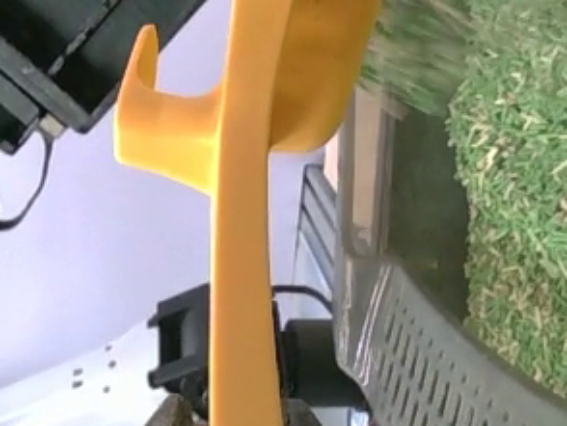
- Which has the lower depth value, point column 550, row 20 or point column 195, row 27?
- Point column 550, row 20.
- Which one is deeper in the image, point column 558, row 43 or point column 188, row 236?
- Point column 188, row 236.
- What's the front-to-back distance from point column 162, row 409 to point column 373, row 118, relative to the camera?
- Roughly 200 millimeters.
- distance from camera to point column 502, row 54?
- Roughly 318 millimeters.
